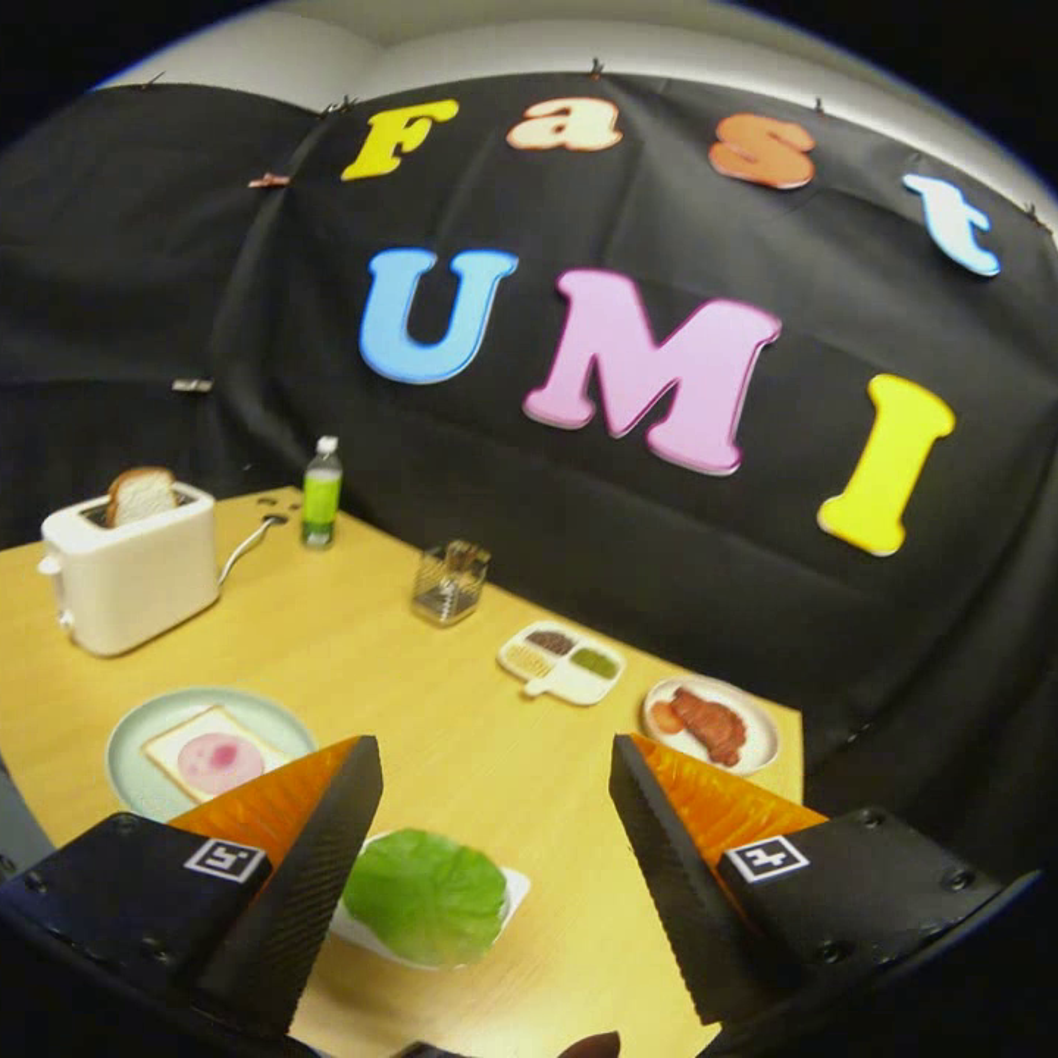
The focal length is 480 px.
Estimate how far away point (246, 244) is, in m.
0.890
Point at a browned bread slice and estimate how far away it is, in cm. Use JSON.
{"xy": [141, 494], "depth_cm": 41.9}
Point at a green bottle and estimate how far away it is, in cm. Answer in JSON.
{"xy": [319, 494], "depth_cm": 77.7}
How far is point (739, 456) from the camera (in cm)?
65.5
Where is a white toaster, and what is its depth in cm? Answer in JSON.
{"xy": [131, 575], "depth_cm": 40.7}
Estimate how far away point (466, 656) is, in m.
0.636
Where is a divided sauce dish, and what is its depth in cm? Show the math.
Location: (560, 661)
Endpoints: (504, 644), (614, 688)
Size in the image = sqrt((614 - 504)^2 + (688 - 644)^2) = 118 px
True size: about 16.3 cm
Depth = focal length * true size / size in the image = 480 * 16.3 / 118 = 66.3 cm
